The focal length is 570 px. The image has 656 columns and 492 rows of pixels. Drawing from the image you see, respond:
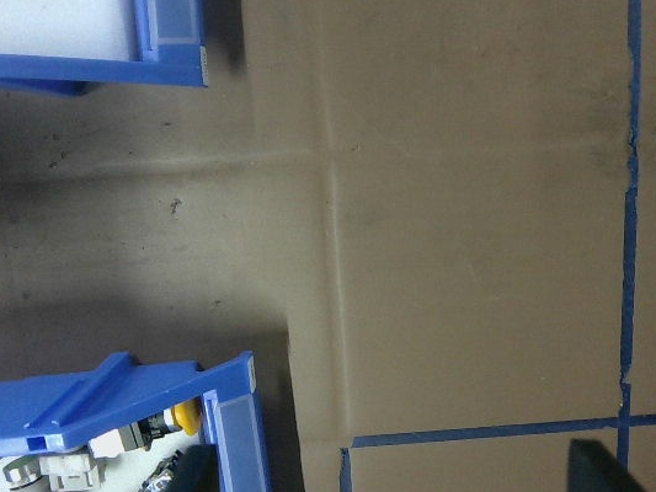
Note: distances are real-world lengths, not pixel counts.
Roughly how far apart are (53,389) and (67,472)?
0.062m

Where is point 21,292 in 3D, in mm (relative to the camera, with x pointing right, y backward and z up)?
(-241, -457, -36)

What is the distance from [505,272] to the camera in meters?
0.448

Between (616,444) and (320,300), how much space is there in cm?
28.2

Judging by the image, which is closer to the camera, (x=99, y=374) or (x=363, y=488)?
(x=99, y=374)

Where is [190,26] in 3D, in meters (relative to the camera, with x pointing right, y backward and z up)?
(-0.089, -0.374, 0.143)

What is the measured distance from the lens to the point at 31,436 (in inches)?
12.99

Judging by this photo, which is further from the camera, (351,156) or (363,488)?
(363,488)

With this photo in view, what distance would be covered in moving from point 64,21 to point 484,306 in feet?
1.222

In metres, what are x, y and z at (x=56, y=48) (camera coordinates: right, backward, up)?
(-0.188, -0.402, 0.137)

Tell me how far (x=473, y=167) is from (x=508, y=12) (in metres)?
0.115

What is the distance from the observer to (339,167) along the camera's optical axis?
1.430 ft

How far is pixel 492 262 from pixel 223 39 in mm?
266

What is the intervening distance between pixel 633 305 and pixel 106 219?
0.424 meters

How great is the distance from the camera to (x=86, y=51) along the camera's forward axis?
40.1cm

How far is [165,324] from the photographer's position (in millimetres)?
459

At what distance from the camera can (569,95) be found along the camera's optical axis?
1.389 ft

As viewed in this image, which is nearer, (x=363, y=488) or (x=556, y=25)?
(x=556, y=25)

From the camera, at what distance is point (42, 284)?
0.455 m

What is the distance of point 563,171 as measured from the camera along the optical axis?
43.4 cm

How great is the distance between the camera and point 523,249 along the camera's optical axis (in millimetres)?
445
